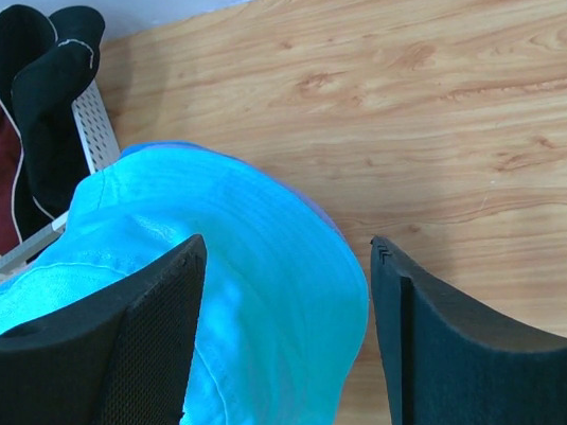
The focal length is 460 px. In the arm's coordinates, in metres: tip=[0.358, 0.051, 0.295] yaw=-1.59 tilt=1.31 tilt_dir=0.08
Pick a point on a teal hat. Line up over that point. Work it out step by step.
Teal hat: at (282, 328)
Spot straight below the gripper: (406, 338)
Gap right in the picture ≈ -0.040 m
Gap up in the picture ≈ -0.013 m, after correcting for the viewing angle (in raw pixels, the point is above the landing spot)
Picture right, in the arm's axes = (cos(yaw), sin(yaw)) = (cos(-1.59), sin(-1.59)) = (-0.019, -1.000)
Picture up, in the arm's axes = (-sin(yaw), cos(yaw)) = (1.000, -0.019)
Move = gap right · picture right + gap up · picture up = -0.040 · (-0.019, -1.000) + (-0.013) · (1.000, -0.019) = (-0.012, 0.040) m
Target = tip + move = (0.358, 0.051) + (-0.012, 0.040) = (0.346, 0.091) m
Length of the move = √((-0.012)² + 0.040²) = 0.042 m
Lined up already (within 0.02 m)? 0.042 ≥ 0.02, so no
